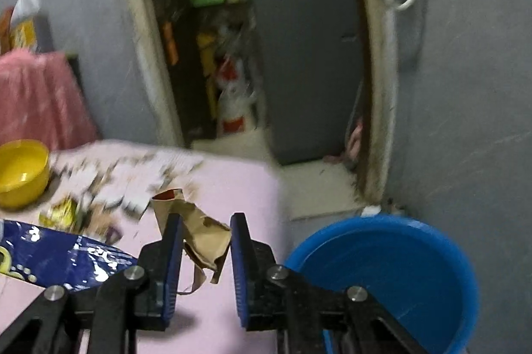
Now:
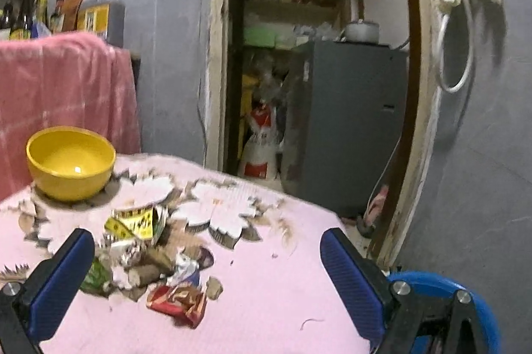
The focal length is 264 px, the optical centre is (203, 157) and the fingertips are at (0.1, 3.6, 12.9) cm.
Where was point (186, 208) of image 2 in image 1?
[105, 191]
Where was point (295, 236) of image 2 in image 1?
[200, 199]
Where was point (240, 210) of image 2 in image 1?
[150, 182]
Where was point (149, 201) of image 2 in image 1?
[76, 191]
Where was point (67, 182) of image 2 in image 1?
[15, 191]
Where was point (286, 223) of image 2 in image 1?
[194, 186]
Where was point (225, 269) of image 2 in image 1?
[129, 242]
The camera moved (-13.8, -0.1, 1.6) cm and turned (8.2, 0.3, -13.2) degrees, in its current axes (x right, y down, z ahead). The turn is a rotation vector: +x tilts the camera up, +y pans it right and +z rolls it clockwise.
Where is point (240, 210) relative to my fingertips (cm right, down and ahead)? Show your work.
In image 1: (150, 182)
Lens distortion: small
Corrected for the turn = (150, 182) rotated by (-8.2, -0.3, 13.2) degrees = (139, 207)
Disparity in x = 139 − 240 = -101 px
Pixels from centre = 139 − 203 = -64 px
Depth = (focal length × move right − pixels from centre × move ahead) / disparity = (264 × (-13.8) − (-64) × 1.6) / (-101) = (-3643.2 − (-102.4)) / (-101) = -3540.8 / (-101) = 35.1 cm
Right of the camera = (x − centre x) × depth / focal length = (240 − 203) × 35.1 / 264 = 4.9 cm
Down from the camera = (y − centre y) × depth / focal length = (210 − 157) × 35.1 / 264 = 7.0 cm
Offset = (right, down, depth) − fingertips = (4.9, 7.0, 35.1) − (0.1, 3.6, 12.9) = (4.8, 3.4, 22.2) cm
Between the fingers? no
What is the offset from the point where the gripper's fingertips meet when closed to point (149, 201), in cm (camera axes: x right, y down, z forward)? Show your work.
In image 1: (76, 191)
Lens distortion: too large to triangulate
Depth by eye ≈ 35.8 cm
Right of the camera ≈ -7.5 cm
Down from the camera ≈ 6.1 cm
Offset = (right, down, depth) − fingertips = (-7.5, 6.1, 35.8) − (0.1, 3.6, 12.9) = (-7.6, 2.5, 22.9) cm
Between the fingers? no
